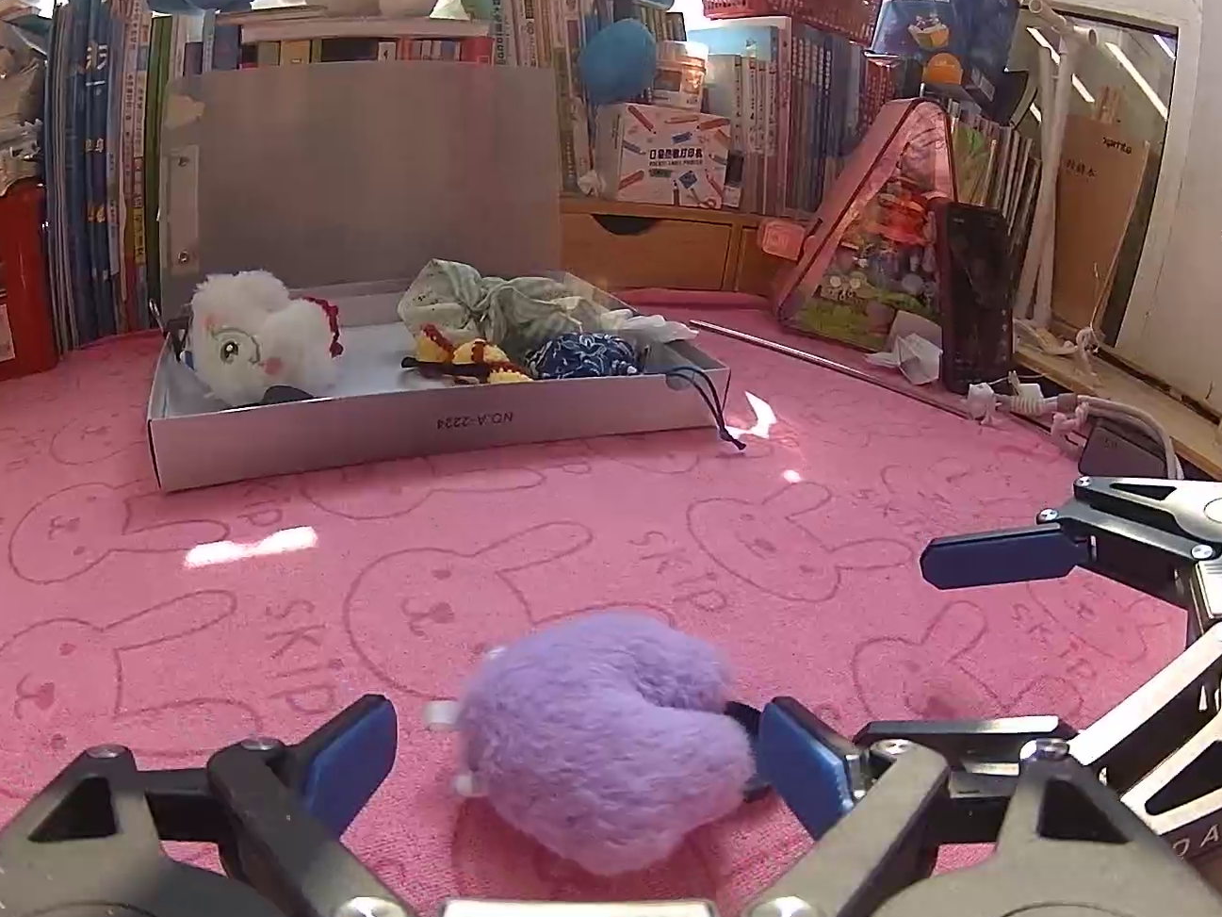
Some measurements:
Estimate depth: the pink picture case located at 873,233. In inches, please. 21.3 in.
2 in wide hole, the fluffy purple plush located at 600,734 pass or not No.
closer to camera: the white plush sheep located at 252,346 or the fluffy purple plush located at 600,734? The fluffy purple plush.
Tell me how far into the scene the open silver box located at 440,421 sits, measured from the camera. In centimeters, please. 31.3 cm.
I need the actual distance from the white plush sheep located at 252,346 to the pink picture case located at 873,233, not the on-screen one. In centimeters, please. 50.8 cm.
